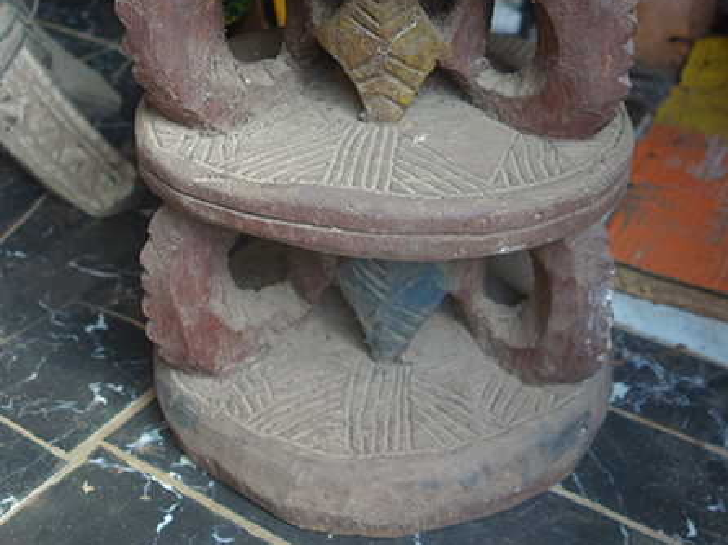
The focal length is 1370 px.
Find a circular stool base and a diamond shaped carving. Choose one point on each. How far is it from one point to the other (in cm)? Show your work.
Circular stool base: at (379, 426), depth ≈ 88.3 cm
Diamond shaped carving: at (382, 39), depth ≈ 84.0 cm
Gap across the image ≈ 24.8 cm
Depth gap = 88.3 - 84.0 = 4.3 cm
Distance = sqrt(gap across the image^2 + depth gap^2) = sqrt(24.8^2 + 4.3^2) = 25.2 cm
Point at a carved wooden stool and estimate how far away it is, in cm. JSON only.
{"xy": [386, 141], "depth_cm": 85.6}
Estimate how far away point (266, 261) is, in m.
1.028
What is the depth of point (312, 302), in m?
0.943
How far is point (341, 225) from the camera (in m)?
0.799
